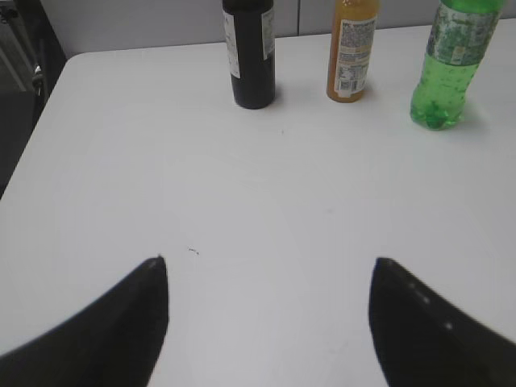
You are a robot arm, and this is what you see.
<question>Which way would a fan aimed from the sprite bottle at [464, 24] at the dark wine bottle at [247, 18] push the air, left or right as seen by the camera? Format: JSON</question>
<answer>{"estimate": "left"}</answer>
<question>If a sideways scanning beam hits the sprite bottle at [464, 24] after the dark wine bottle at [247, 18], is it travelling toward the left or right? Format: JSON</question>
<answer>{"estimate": "right"}</answer>
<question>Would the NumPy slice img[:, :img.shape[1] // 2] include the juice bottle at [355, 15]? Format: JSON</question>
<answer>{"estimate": "no"}</answer>
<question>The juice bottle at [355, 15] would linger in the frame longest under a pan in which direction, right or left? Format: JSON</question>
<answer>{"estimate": "right"}</answer>
